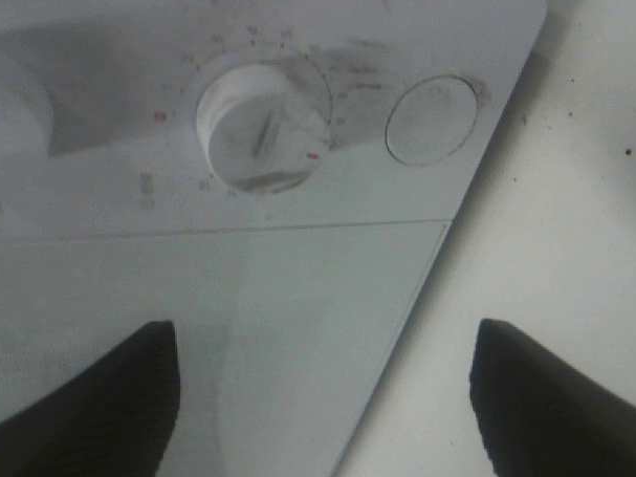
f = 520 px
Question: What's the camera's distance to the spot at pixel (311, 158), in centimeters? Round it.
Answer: About 16 cm from the camera.

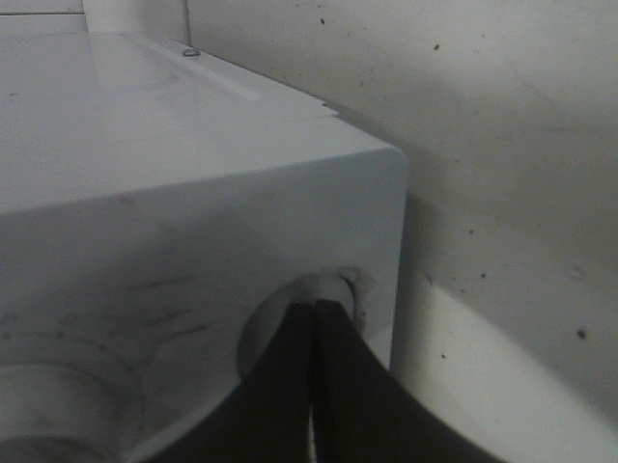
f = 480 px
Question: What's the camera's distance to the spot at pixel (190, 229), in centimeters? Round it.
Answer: About 9 cm from the camera.

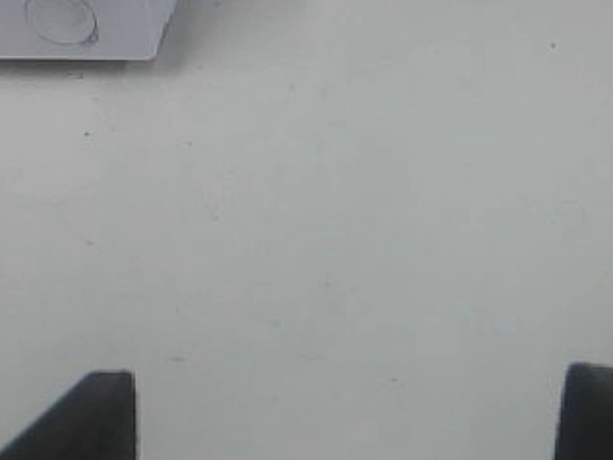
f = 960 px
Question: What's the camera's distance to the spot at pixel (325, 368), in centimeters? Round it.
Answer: About 41 cm from the camera.

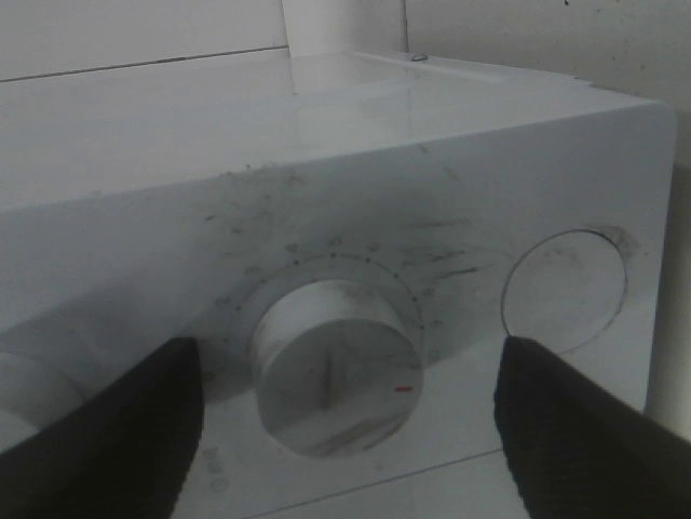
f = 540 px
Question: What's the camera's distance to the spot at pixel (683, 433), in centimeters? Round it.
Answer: About 17 cm from the camera.

